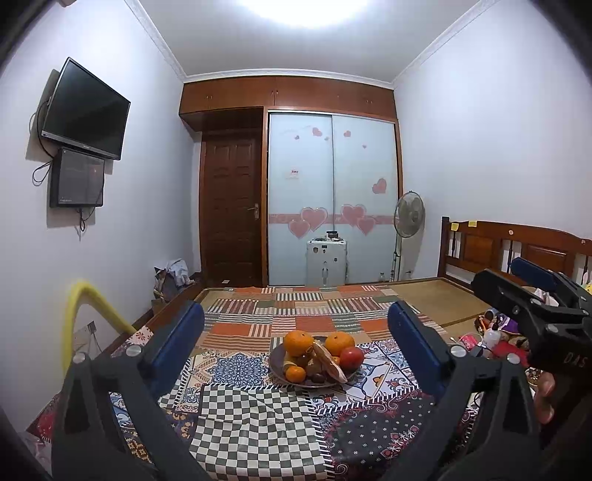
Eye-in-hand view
Tell me the distance from the camera to the white cabinet located at [326, 261].
A. 6.6 ft
B. 3.6 ft
A
For this image, is the camera closer to the checkered cloth located at [255, 418] or not, when compared with the red apple located at [352, 358]?
A. Yes
B. No
A
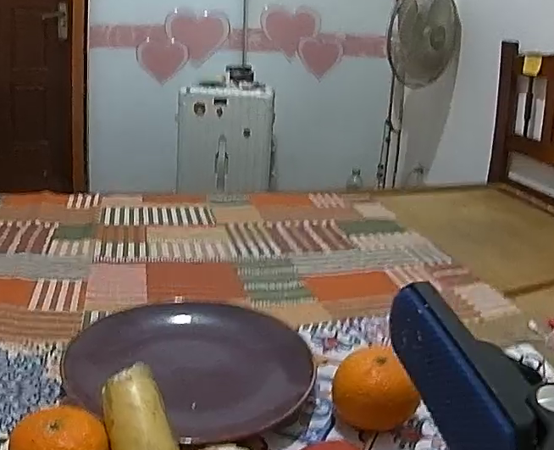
Tell me the distance from the camera to the surface at [121, 216].
A. 6.0 ft
B. 4.2 ft
B
For this image, is the camera closer to the empty purple plate located at [189, 369] or not, when compared with the surface at [79, 56]?
A. No
B. Yes
B
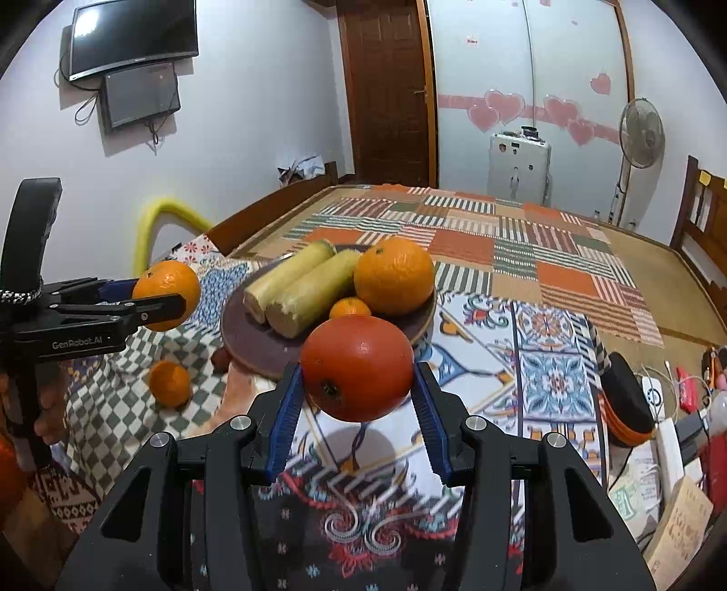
Tell me the distance from the camera to the surface at [332, 469].
A. 0.5 ft
B. 0.9 ft
A
For this image, is the camera closer to the surface at [535, 135] or not, when compared with the tomato located at [357, 367]?
A. No
B. Yes
A
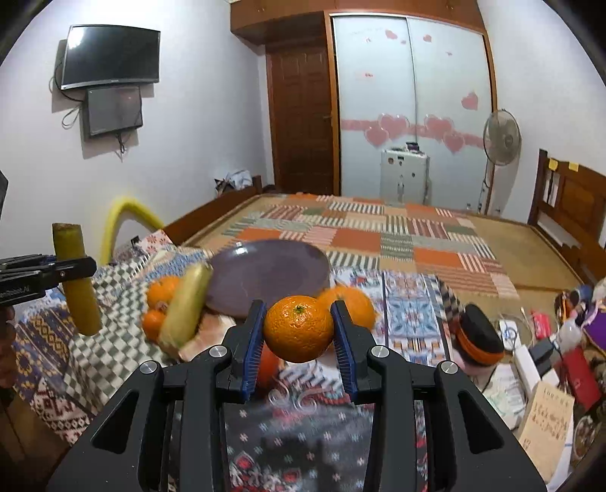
Tell me the distance from the camera to the purple plate located at [273, 273].
A. 1.1 ft
B. 0.7 ft
A
For this image, is the camera closer to the black-orange cap located at [477, 337] or not, when compared with the surface at [211, 225]?
A. Yes
B. No
A
